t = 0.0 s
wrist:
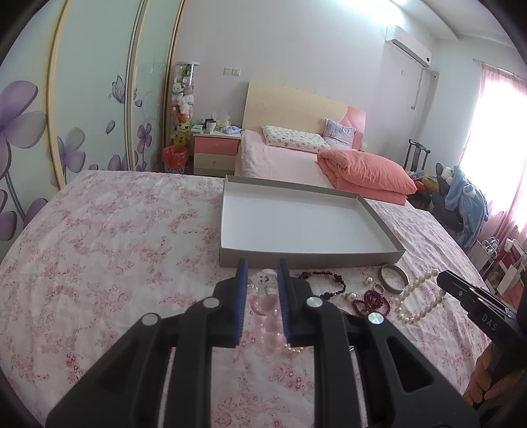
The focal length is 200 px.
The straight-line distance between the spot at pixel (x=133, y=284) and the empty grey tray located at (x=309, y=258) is 0.23 m.
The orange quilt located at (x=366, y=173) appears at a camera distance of 1.17 m.
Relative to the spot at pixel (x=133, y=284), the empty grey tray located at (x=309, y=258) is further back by 0.06 m.
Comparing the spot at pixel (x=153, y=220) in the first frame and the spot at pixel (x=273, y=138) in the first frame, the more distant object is the spot at pixel (x=273, y=138) in the first frame.
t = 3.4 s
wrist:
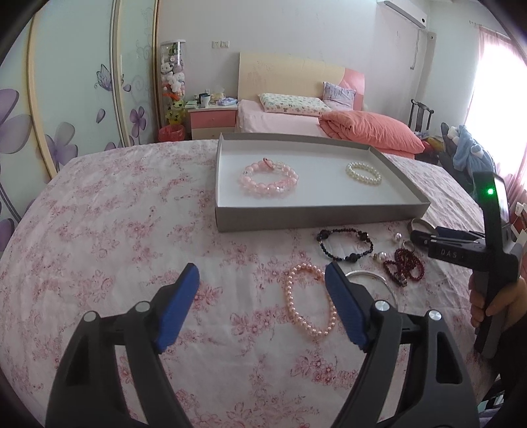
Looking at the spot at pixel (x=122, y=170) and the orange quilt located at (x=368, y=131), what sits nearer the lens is the spot at pixel (x=122, y=170).
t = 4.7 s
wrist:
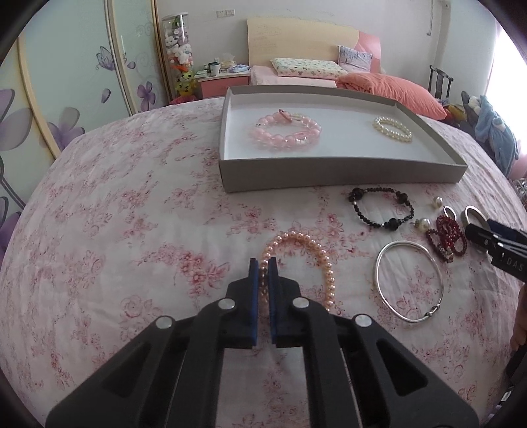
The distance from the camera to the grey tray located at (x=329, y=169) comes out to 0.16 m.
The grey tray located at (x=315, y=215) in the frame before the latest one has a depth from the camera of 0.21 m.
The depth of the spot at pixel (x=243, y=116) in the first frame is 1.97 m.
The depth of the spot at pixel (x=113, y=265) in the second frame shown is 0.16 m.
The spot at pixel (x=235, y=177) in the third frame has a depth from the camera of 0.16 m.
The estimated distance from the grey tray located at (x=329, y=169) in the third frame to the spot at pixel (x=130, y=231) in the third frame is 0.18 m.
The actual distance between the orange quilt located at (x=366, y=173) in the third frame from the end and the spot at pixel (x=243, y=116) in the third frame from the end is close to 1.41 m.
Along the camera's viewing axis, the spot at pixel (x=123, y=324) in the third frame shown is 0.10 m out.
